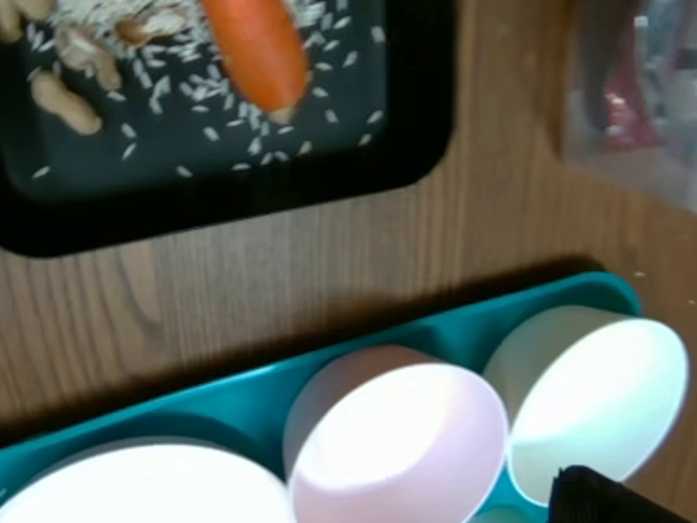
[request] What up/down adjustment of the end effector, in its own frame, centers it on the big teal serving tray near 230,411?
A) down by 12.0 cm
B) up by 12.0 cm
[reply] A
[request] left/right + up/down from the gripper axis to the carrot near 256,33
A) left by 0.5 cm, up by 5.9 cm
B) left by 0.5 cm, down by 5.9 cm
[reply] A
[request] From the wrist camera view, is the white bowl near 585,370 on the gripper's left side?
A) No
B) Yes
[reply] A
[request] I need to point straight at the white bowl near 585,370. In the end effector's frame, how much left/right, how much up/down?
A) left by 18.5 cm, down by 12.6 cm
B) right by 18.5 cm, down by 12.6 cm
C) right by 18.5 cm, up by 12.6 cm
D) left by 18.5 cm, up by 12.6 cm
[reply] B
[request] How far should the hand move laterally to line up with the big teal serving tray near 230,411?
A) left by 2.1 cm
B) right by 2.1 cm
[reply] A
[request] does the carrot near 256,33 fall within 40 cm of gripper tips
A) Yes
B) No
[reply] A
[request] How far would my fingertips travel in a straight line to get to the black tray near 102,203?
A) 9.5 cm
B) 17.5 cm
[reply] B
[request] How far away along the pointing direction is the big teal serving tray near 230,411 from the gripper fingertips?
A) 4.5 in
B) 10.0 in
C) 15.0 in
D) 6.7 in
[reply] D
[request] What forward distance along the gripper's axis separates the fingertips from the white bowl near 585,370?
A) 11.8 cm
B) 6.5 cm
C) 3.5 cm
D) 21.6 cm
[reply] D
